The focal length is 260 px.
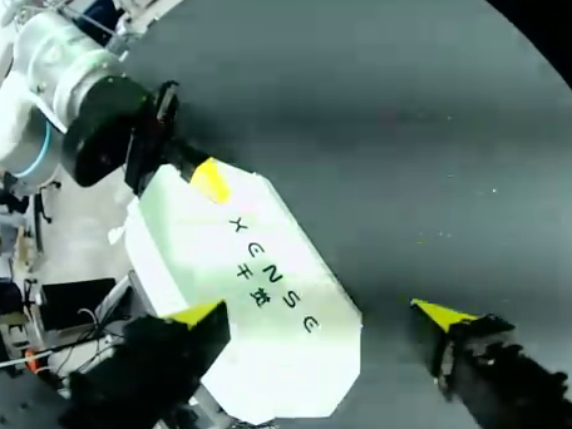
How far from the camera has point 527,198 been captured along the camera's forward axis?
22.6 centimetres

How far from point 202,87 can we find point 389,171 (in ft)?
1.02

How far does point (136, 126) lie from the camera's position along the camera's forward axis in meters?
0.21

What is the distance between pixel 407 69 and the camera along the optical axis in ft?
0.93

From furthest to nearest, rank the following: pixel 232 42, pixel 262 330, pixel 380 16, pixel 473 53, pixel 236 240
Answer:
pixel 232 42 → pixel 380 16 → pixel 473 53 → pixel 236 240 → pixel 262 330

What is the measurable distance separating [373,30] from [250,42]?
195 mm

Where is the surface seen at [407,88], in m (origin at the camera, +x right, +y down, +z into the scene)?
(0.152, -0.162, 0.283)

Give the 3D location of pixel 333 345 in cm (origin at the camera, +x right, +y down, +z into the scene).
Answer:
(4.1, 12.2, 22.0)

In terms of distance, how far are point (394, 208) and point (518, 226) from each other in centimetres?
17.1

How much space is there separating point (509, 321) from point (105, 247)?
6.459 feet

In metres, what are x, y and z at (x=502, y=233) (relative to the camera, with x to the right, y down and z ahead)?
(0.257, 0.027, 0.236)

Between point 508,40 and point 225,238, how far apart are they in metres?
0.50

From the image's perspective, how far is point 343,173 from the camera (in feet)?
0.98

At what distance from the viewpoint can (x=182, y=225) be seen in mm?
207

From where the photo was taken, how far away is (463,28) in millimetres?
259

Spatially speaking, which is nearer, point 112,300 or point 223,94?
point 223,94

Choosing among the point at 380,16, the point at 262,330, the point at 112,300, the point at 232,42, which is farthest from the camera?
the point at 112,300

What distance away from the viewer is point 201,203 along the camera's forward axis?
22.9 centimetres

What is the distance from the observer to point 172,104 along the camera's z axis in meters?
0.21

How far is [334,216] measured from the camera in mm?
298

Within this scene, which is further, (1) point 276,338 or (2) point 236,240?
(2) point 236,240

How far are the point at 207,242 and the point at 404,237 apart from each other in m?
0.21

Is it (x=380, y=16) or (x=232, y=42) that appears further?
(x=232, y=42)
